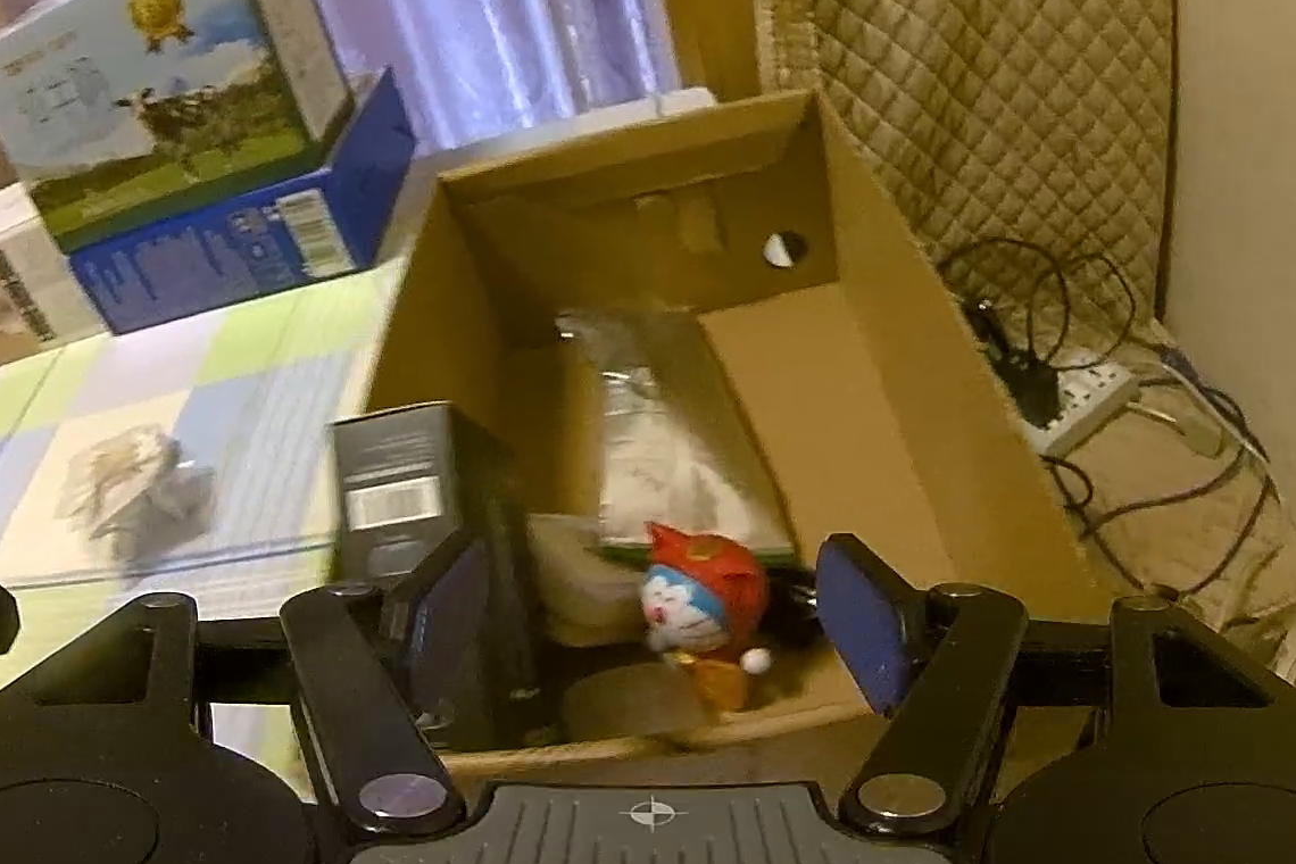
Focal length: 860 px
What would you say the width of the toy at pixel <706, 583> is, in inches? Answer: I'd put it at 1.6 inches.
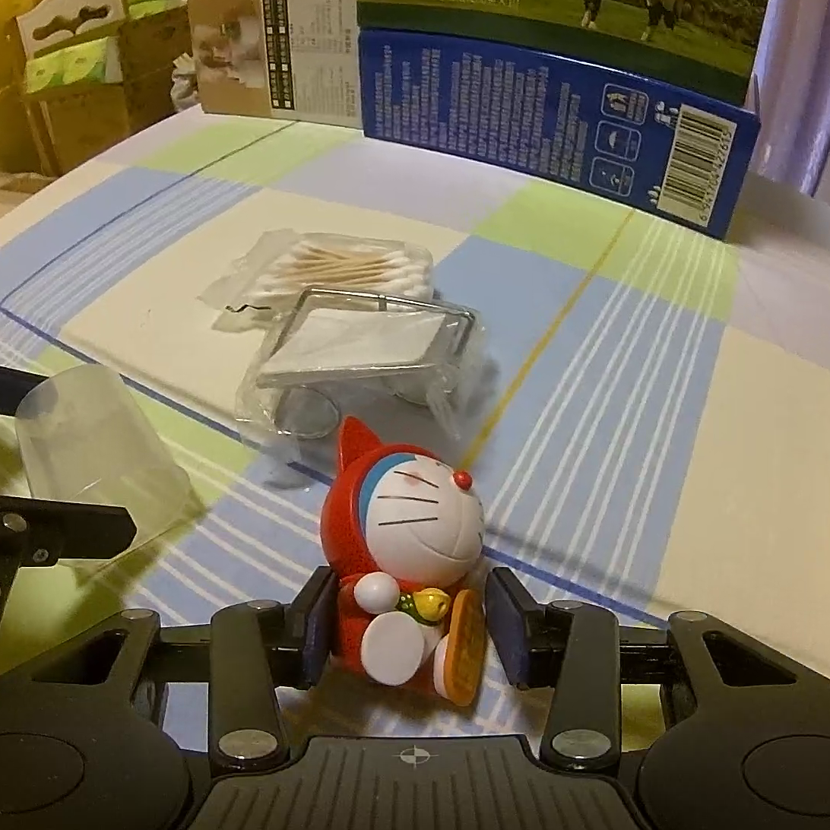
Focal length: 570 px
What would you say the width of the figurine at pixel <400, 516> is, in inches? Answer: I'd put it at 1.4 inches.
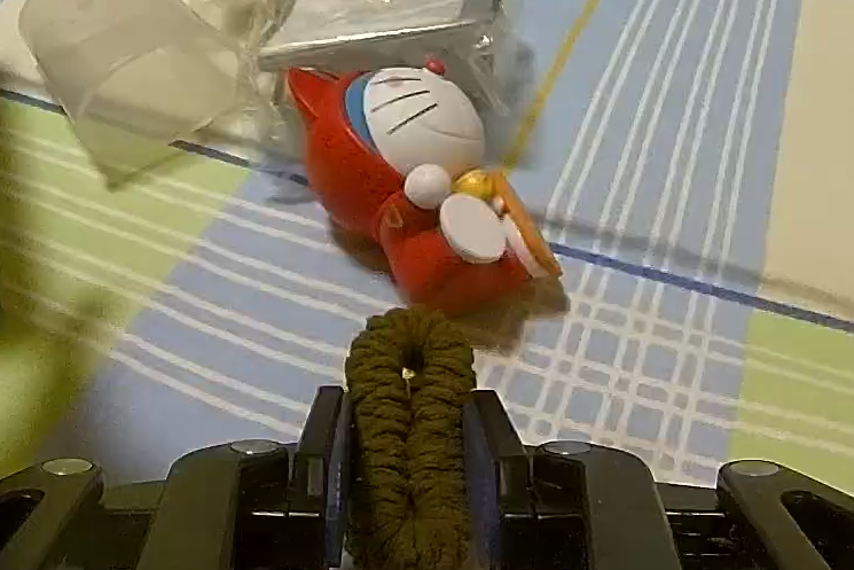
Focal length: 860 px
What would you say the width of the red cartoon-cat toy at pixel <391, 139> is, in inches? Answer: I'd put it at 1.6 inches.
